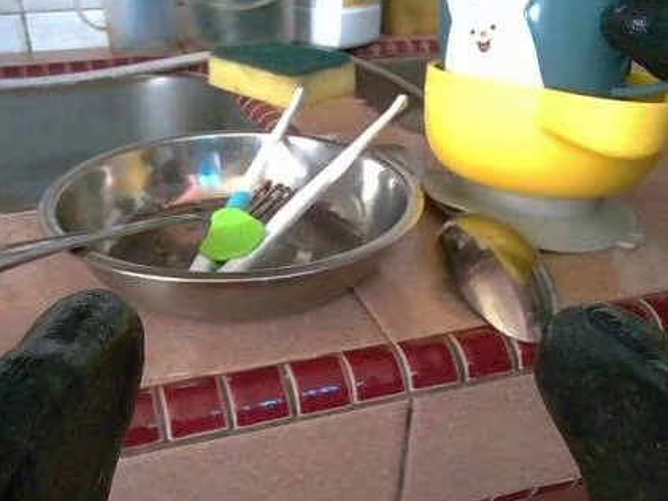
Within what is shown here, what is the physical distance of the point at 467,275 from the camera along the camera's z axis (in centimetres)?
24.0

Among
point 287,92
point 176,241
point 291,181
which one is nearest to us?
point 176,241

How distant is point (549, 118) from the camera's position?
0.24 meters

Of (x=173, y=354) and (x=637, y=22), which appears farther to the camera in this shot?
(x=637, y=22)

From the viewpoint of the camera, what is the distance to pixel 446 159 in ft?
0.94

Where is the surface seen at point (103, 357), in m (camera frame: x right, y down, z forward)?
(-0.030, 0.014, 0.081)

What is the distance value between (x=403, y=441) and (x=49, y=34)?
585mm

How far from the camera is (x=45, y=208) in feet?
0.78

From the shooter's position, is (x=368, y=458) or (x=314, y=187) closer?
(x=368, y=458)

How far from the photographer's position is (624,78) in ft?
0.86

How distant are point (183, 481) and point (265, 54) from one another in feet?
1.23

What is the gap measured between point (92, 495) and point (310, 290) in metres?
0.14

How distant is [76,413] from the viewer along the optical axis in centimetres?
7.2

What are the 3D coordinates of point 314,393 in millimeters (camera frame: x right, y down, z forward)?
(-6, 45, 199)

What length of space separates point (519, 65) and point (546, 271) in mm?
81

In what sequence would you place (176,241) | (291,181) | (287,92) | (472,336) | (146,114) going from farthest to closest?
(146,114) > (287,92) > (291,181) > (176,241) > (472,336)

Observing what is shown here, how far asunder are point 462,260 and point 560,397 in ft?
0.50

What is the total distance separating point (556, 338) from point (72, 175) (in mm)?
223

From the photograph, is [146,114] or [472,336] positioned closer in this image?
[472,336]

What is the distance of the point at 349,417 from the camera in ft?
0.66

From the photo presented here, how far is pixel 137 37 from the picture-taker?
600 mm

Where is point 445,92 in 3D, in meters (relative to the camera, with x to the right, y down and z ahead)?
(0.046, -0.066, 0.275)

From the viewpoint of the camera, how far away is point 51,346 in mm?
76
